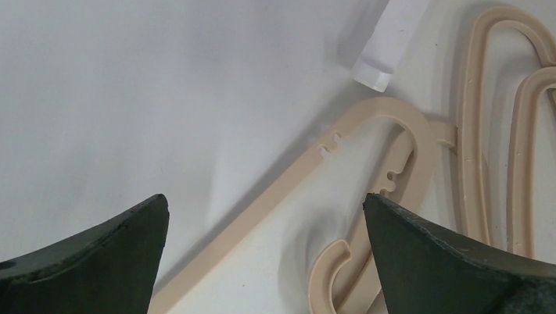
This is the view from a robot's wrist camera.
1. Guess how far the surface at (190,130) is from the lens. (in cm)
The depth of the surface at (190,130) is 26.5 cm.
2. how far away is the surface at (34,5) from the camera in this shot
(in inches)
The estimated depth of the surface at (34,5) from the camera is 11.4 in.
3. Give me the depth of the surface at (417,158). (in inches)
Measured from the camera, the surface at (417,158) is 9.9 in away.
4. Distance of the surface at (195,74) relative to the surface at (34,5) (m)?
The distance from the surface at (34,5) to the surface at (195,74) is 0.162 m.
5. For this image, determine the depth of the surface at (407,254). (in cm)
Seen from the camera, the surface at (407,254) lies at a depth of 10.4 cm.
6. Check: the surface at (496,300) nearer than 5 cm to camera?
Nope.
